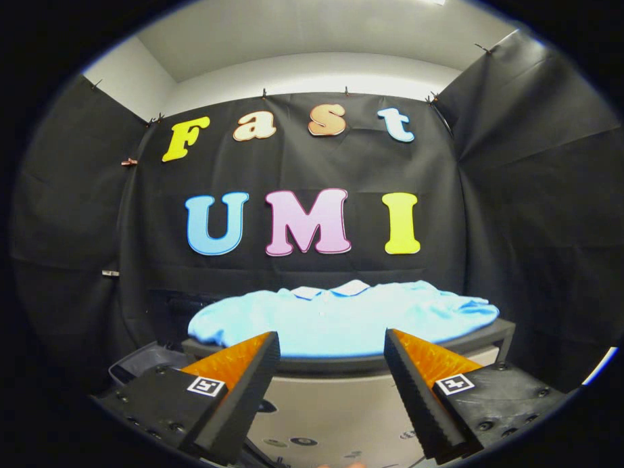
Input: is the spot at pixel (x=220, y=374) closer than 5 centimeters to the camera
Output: no
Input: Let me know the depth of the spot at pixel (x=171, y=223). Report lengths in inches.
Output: Estimated at 37.9 inches.
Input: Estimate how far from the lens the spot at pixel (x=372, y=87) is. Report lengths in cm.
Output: That's 105.8 centimeters.
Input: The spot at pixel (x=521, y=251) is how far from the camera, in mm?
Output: Maybe 559 millimeters.
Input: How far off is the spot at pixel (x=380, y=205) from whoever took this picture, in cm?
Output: It's roughly 93.0 centimeters from the lens.
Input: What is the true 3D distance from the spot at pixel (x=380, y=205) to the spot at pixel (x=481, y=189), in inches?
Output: Roughly 19.2 inches in a straight line.
